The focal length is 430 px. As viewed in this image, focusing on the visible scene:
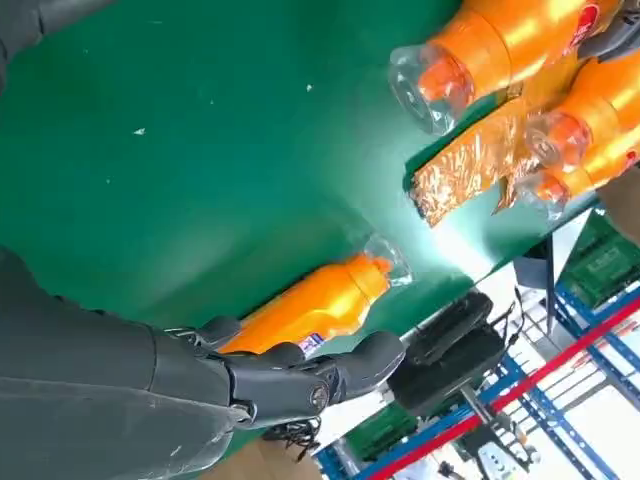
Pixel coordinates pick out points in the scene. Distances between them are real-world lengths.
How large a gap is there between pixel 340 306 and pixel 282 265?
0.222 ft

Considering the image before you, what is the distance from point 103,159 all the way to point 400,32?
20.3 cm

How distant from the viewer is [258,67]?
25.0cm

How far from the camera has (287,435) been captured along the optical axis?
78.9 cm

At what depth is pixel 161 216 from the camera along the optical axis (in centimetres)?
29.2

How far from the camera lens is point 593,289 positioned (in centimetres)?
203.0

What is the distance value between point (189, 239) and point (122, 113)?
0.118m

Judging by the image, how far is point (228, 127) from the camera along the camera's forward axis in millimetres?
269

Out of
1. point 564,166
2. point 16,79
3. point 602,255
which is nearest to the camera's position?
point 16,79

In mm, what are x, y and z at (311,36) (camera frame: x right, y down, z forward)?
(-5, -120, 254)

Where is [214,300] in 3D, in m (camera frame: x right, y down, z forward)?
(-0.098, 0.056, 0.396)

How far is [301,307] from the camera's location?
0.412m

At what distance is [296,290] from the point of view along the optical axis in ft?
1.383

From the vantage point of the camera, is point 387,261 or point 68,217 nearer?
point 68,217

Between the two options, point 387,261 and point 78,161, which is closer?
point 78,161

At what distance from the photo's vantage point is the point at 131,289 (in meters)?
0.327

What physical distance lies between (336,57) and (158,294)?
227 millimetres

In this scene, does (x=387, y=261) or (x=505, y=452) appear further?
(x=505, y=452)

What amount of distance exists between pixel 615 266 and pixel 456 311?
64.08 inches

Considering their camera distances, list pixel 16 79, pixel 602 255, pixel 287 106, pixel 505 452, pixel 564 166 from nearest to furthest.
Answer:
pixel 16 79 < pixel 287 106 < pixel 564 166 < pixel 602 255 < pixel 505 452

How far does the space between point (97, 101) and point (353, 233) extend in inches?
10.76

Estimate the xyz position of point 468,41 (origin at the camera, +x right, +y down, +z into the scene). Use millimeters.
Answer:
(84, -113, 251)

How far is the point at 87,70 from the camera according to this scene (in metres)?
0.202
